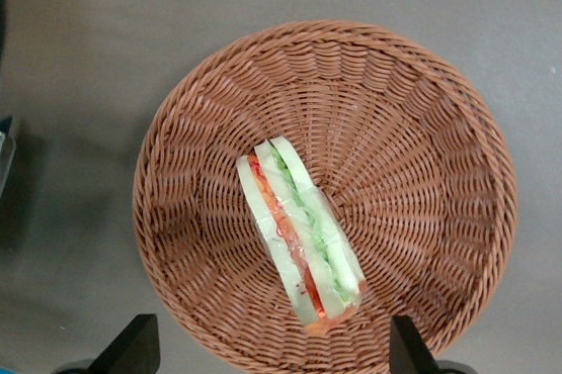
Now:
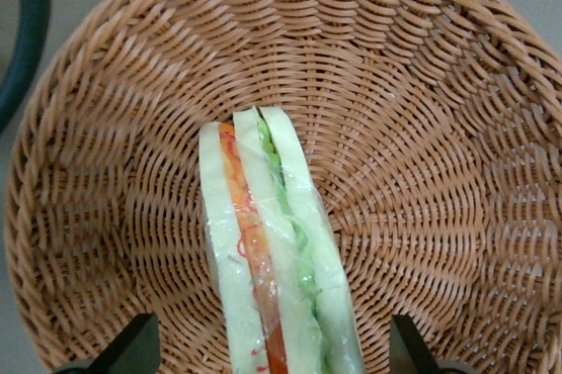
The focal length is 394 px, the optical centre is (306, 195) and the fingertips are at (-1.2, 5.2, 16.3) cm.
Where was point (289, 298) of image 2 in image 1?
[310, 253]
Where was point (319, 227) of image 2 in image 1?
[320, 210]
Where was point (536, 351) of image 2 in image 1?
[465, 299]
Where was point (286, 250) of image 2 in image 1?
[303, 228]
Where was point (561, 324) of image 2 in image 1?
[480, 284]
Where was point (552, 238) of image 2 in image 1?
[481, 228]
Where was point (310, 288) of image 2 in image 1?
[320, 246]
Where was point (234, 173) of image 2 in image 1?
[264, 188]
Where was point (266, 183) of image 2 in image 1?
[285, 190]
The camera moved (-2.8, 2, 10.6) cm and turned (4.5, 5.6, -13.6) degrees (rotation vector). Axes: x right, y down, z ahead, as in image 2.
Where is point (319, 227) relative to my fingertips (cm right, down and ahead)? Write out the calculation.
Same point in image 1: (320, 210)
Lens distortion: small
Corrected for the turn = (320, 210) rotated by (-4.5, -5.6, 13.6) degrees = (274, 239)
Disparity in x = 274 - 319 = -45 px
Pixels from centre = 274 - 306 = -32 px
Depth = (focal length * move right - pixels from centre * move ahead) / disparity = (394 * (-2.8) - (-32) * 10.6) / (-45) = (-1103.2 - (-339.2)) / (-45) = -764 / (-45) = 17.0 cm
Right of the camera = (x - centre x) * depth / focal length = (319 - 306) * 17.0 / 394 = 0.6 cm
Down from the camera = (y - centre y) * depth / focal length = (227 - 195) * 17.0 / 394 = 1.4 cm
From the fingertips = (right, down, depth) - fingertips = (0.6, 1.4, 17.0) - (-1.2, 5.2, 16.3) = (1.8, -3.8, 0.7) cm
Is that point where the fingertips would close? no
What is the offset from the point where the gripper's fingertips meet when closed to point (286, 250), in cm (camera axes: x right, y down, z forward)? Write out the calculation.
Same point in image 1: (303, 228)
Lens distortion: small
Corrected for the turn = (303, 228) rotated by (-4.5, -5.6, 13.6) degrees = (253, 253)
Disparity in x = 253 - 286 = -33 px
Pixels from centre = 253 - 306 = -53 px
Depth = (focal length * move right - pixels from centre * move ahead) / disparity = (394 * (-2.8) - (-53) * 10.6) / (-33) = (-1103.2 - (-561.8)) / (-33) = -541.4 / (-33) = 16.4 cm
Right of the camera = (x - centre x) * depth / focal length = (286 - 306) * 16.4 / 394 = -0.8 cm
Down from the camera = (y - centre y) * depth / focal length = (250 - 195) * 16.4 / 394 = 2.3 cm
From the fingertips = (right, down, depth) - fingertips = (-0.8, 2.3, 16.4) - (-1.2, 5.2, 16.3) = (0.4, -2.9, 0.1) cm
Is that point where the fingertips would close? no
